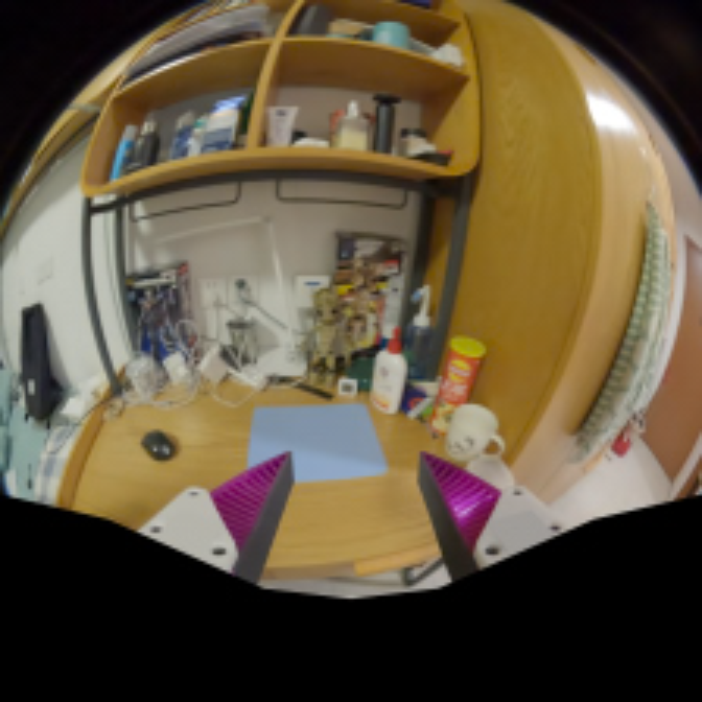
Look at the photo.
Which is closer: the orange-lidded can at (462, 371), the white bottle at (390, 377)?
The orange-lidded can.

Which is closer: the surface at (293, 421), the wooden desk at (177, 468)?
The wooden desk at (177, 468).

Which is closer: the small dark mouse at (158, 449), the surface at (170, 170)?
The surface at (170, 170).

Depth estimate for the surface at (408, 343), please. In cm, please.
Roughly 72.2 cm.

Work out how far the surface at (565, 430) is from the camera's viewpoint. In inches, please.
Roughly 18.6 in.

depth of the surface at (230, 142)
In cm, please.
Roughly 33.4 cm.

